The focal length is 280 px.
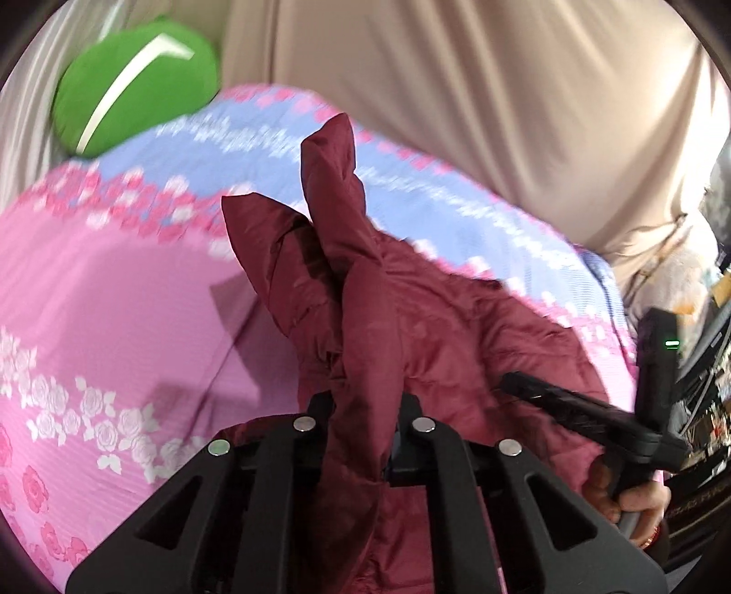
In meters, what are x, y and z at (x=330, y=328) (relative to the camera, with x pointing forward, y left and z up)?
(0.117, 0.014, -0.013)

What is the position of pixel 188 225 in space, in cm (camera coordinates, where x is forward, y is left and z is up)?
(26.6, 20.0, 8.3)

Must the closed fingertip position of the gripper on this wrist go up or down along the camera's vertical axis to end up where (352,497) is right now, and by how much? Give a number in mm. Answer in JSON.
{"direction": "down", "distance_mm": 22}

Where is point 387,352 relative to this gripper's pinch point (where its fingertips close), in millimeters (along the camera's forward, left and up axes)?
(-35, -8, 16)

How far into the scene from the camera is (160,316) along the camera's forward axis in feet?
0.632

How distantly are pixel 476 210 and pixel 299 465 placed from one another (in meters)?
0.544

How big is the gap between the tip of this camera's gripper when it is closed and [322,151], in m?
0.118

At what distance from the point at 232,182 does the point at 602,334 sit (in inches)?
31.60

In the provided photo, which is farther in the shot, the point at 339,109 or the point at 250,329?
the point at 339,109

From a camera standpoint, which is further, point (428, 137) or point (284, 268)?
point (428, 137)

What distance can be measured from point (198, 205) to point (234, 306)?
162 millimetres

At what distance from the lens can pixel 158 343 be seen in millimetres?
179

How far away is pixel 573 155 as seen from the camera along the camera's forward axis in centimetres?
43.9

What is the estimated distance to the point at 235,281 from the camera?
0.816 ft

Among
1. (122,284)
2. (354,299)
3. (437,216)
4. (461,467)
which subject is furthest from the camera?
(437,216)

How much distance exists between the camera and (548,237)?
0.592 metres

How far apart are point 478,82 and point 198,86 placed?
1.743 feet

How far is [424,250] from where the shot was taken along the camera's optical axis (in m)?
0.398

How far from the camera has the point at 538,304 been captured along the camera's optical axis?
439 millimetres

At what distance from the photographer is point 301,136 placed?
0.427 metres

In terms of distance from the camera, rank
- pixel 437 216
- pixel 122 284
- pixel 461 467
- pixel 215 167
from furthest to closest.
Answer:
1. pixel 437 216
2. pixel 215 167
3. pixel 122 284
4. pixel 461 467

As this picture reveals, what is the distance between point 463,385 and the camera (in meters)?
0.251

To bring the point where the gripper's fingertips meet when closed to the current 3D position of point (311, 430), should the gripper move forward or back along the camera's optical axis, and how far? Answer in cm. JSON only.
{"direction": "back", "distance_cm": 5.2}

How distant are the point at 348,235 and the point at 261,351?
0.132 m

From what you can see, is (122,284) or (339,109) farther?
(339,109)

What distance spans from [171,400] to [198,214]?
0.717ft

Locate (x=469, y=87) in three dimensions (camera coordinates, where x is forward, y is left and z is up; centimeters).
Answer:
(39.0, -19.8, 39.8)
